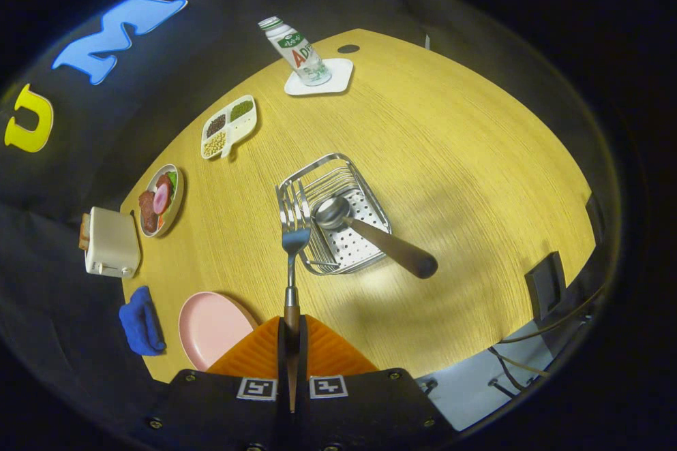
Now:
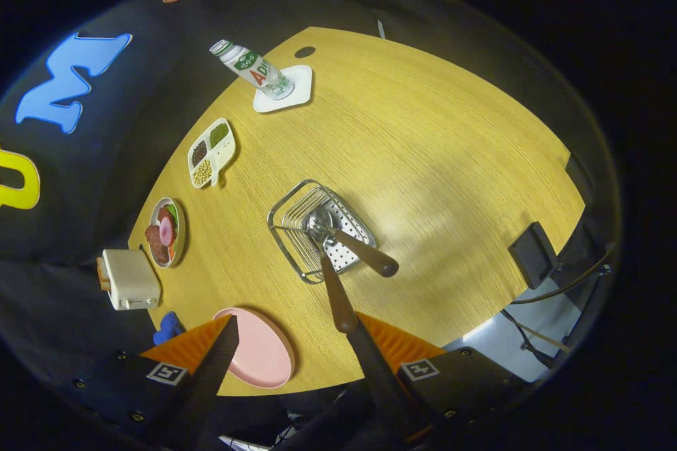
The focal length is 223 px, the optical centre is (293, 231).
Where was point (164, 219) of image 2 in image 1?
[162, 185]
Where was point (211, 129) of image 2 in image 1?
[235, 104]
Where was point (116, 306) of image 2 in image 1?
[89, 268]
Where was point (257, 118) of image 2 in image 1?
[285, 99]
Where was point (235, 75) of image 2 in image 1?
[275, 55]
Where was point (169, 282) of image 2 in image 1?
[151, 253]
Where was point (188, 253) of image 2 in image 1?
[178, 224]
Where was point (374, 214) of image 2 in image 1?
[395, 214]
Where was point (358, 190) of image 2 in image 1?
[382, 186]
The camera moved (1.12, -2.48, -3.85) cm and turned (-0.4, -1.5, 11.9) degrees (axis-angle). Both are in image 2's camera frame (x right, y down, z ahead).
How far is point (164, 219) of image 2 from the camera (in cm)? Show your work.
Match in image 1: (162, 185)
Lens distortion: too large to triangulate
Depth by eye ≈ 52.4 cm
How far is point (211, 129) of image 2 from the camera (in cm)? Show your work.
Match in image 1: (235, 104)
Lens distortion: too large to triangulate
Depth by eye ≈ 48.8 cm
